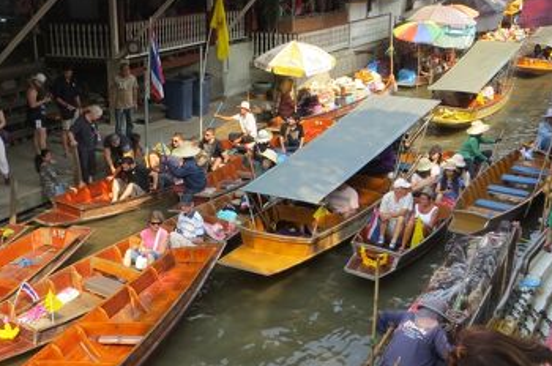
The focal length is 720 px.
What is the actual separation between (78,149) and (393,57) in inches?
706

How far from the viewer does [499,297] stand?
1021cm

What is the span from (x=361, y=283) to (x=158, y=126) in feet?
31.2

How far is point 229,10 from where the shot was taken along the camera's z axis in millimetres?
22808

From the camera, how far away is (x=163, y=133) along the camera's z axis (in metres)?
18.8

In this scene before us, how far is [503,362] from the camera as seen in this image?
2.97m

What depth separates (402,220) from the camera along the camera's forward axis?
1178cm

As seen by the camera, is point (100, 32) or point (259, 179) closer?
point (259, 179)

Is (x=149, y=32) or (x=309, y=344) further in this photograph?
(x=149, y=32)

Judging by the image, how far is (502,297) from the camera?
9487mm

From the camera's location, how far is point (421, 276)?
11.9 meters

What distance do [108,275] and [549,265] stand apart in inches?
242

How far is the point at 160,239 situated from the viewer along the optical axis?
11251 millimetres

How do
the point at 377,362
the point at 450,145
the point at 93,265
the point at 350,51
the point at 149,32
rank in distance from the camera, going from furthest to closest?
the point at 350,51
the point at 450,145
the point at 149,32
the point at 93,265
the point at 377,362

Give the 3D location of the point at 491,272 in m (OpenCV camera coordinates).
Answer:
(2.79, 1.17, 9.75)

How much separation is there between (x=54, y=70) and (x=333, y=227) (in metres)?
10.3

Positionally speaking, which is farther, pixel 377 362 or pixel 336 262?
pixel 336 262

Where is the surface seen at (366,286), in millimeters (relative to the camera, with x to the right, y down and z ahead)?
(1409, 1627, 11494)

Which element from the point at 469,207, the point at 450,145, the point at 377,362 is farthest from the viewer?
the point at 450,145

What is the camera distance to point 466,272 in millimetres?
9691

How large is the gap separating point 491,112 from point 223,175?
10.9m

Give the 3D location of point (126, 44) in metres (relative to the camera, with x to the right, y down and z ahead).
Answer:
(-3.73, -3.44, 18.06)

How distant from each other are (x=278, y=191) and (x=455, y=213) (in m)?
3.33
